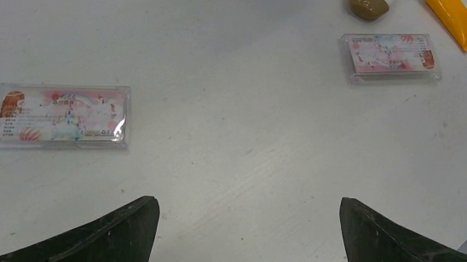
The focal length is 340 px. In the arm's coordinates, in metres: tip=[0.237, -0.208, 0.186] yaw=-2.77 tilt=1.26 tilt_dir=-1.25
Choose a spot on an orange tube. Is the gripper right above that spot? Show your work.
Orange tube: at (452, 13)
Spot straight below the gripper: (221, 251)
Error right in the picture ~ 0.278 m
Error up in the picture ~ 0.303 m
Picture right, in the arm's axes = (cos(yaw), sin(yaw)) = (cos(-2.77), sin(-2.77)) = (-0.932, -0.363)
Picture up, in the arm's axes = (-sin(yaw), cos(yaw)) = (0.363, -0.932)
Move = error right * picture right + error up * picture up = 0.278 * (-0.932, -0.363) + 0.303 * (0.363, -0.932) = (-0.149, -0.383) m
Goal = tip + move = (0.237, -0.208) + (-0.149, -0.383) = (0.088, -0.591) m
Length of the move = sqrt((-0.149)**2 + (-0.383)**2) = 0.411 m
Lined up (within 0.02 m)? 0.411 >= 0.02, so no
